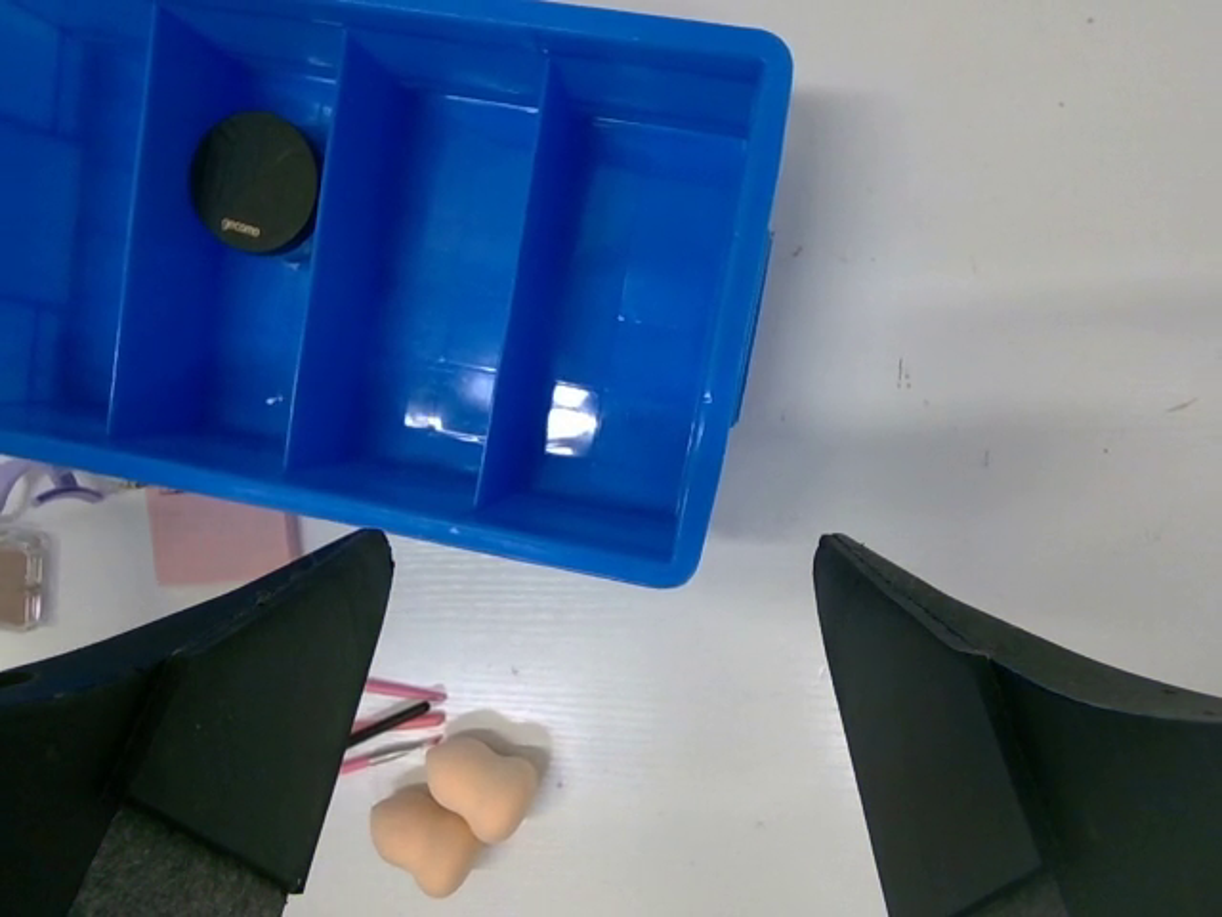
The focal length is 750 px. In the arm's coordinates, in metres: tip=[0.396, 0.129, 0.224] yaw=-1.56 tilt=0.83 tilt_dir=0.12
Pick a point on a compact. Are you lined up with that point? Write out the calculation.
Compact: at (256, 182)
Going straight down, the gripper lands at: (672, 471)
Gap right in the image ≈ -0.182 m
Gap up in the image ≈ 0.129 m
Image right, in the arm's axes = (cos(yaw), sin(yaw)) = (cos(-1.56), sin(-1.56)) = (0.011, -1.000)
Image up, in the arm's axes = (-sin(yaw), cos(yaw)) = (1.000, 0.011)
Move = gap right × image right + gap up × image up = -0.182 × (0.011, -1.000) + 0.129 × (1.000, 0.011) = (0.127, 0.183) m
Target = tip + move = (0.396, 0.129) + (0.127, 0.183) = (0.523, 0.312) m
Length of the move = √(0.127² + 0.183²) = 0.223 m
Lined up (within 0.02 m)? 0.223 ≥ 0.02, so no
